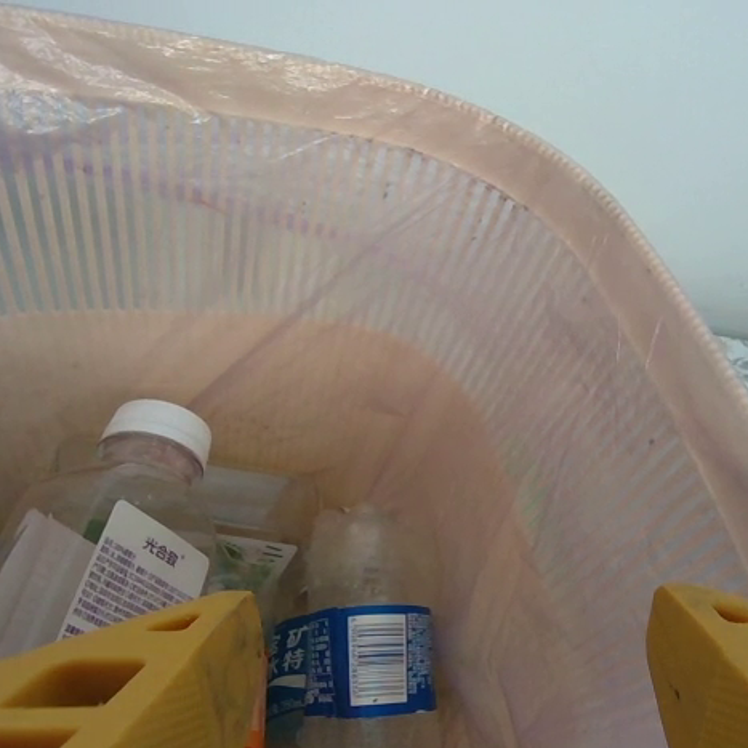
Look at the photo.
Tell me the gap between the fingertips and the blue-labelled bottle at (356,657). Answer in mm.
190 mm

